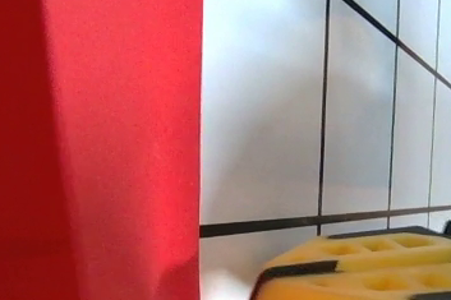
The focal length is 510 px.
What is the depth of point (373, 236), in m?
0.158
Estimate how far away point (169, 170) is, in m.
0.135
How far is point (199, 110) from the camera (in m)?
0.147
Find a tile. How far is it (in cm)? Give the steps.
Pixel: (362, 55)
Endpoints: (355, 211), (362, 19)
Size in pixels = √((362 − 355)² + (211 − 19)²) = 192 px
Actual size ≈ 9.4 cm
Distance = focal length × actual size ÷ size in pixels = 510 × 9.4 ÷ 192 = 25.0 cm
